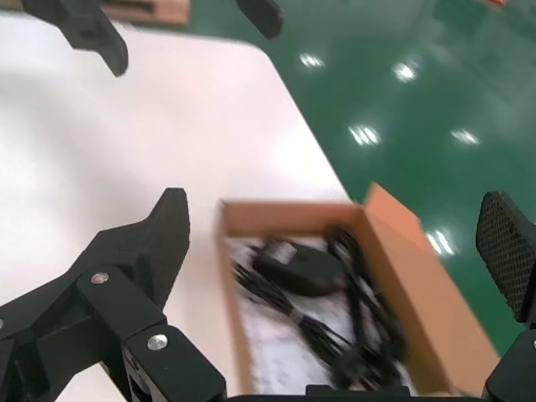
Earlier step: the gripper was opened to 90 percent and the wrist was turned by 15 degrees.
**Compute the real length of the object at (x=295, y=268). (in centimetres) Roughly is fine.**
around 10cm

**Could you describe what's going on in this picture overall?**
A black gripper is held over a white surface beside an open cardboard container. Inside the container are black cables and a dark, rounded item. A shiny green floor reflecting bright lights can be seen beyond the edge of the surface.

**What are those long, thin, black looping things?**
Cables.

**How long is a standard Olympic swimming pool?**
50 metres.

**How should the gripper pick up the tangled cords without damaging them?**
Grip gently and lift slowly, without yanking.

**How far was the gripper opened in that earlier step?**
The gripper was opened to 90 percent.

